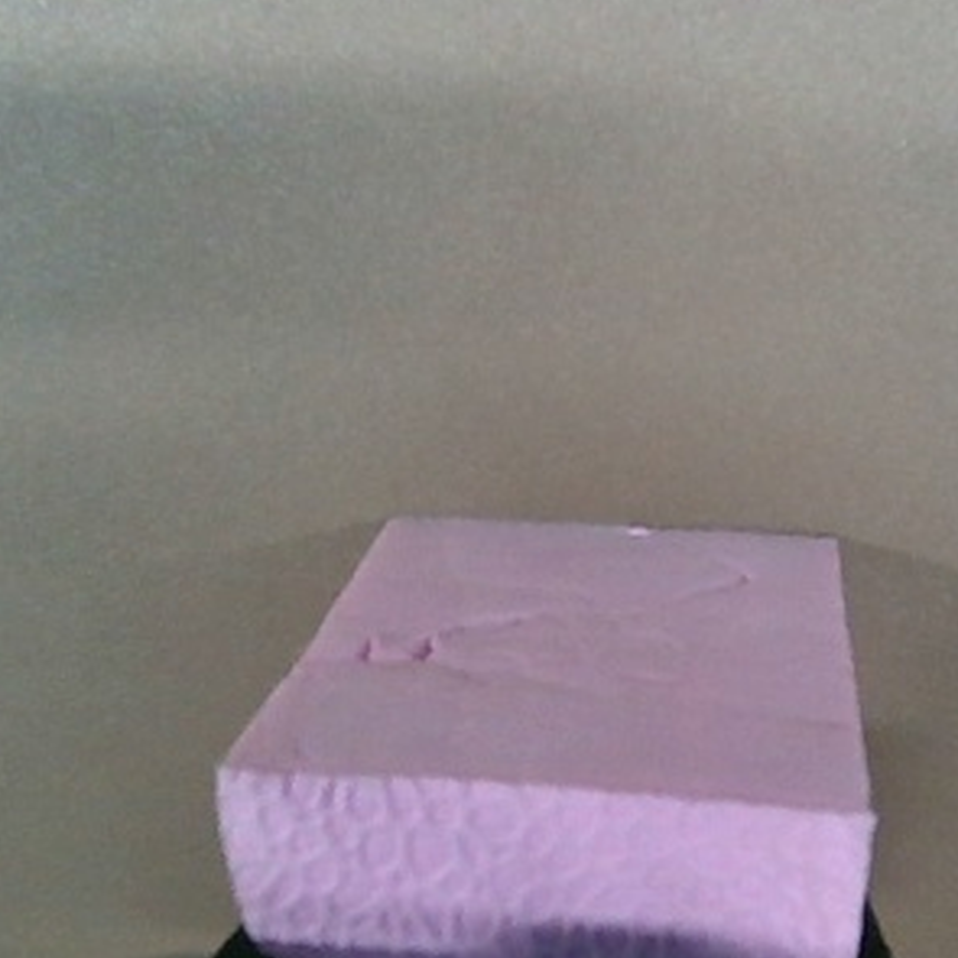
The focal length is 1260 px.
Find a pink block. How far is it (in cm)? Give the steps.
Position in the image: (550, 794)
Edge pixels: (232, 871), (865, 871)
Size in the image = 865 − 232 = 633 px
Real size ≈ 5.9 cm
Depth = focal length × real size / size in the image = 1260 × 5.9 / 633 = 11.7 cm
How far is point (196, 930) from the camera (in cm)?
19.8
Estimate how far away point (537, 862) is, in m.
0.115
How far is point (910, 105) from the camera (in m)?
0.150
